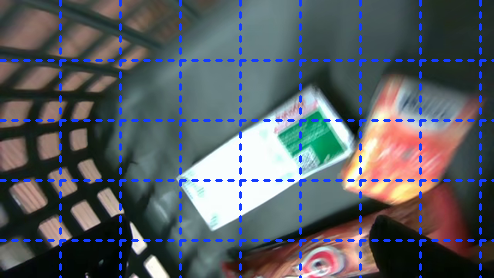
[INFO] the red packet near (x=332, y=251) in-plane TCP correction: 5.9 centimetres to the right, 7.4 centimetres down
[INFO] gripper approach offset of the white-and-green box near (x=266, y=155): 8.1 centimetres
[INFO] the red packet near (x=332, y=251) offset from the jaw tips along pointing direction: 5.1 centimetres
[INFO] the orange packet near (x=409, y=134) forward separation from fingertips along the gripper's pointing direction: 6.4 centimetres
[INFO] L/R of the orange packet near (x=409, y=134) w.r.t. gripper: right
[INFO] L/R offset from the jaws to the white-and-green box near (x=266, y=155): 1.3 centimetres to the right
